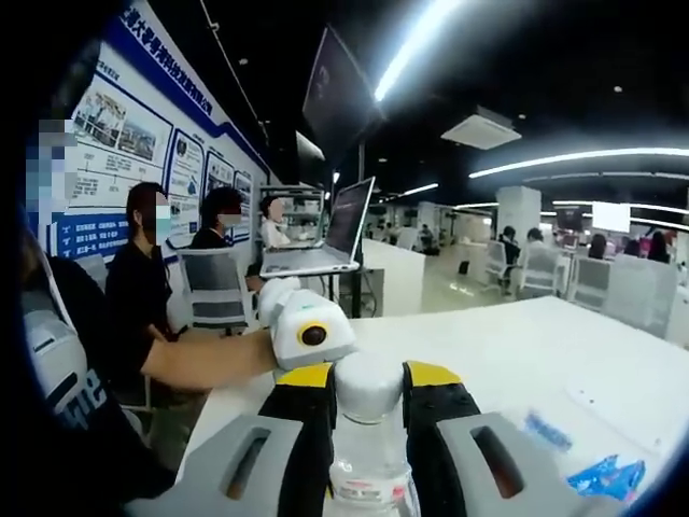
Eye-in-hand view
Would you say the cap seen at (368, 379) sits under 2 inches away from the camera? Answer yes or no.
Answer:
No
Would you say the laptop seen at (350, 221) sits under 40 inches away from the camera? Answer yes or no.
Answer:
Yes
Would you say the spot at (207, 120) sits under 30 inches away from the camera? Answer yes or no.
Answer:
No
